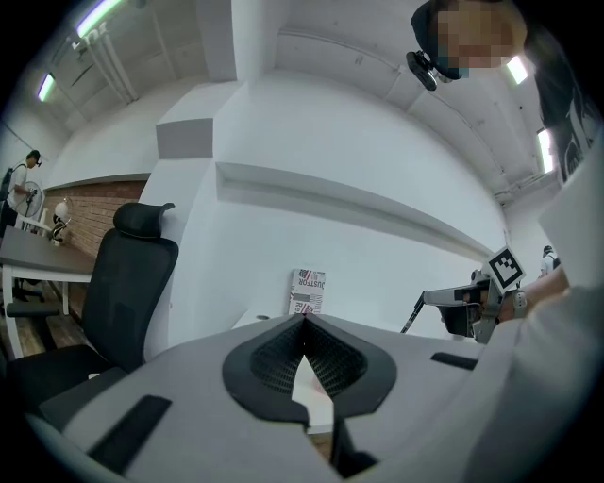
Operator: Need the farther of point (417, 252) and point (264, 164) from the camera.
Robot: point (417, 252)
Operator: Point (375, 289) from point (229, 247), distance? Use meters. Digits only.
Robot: 0.888
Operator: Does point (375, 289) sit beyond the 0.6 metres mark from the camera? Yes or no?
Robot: Yes.
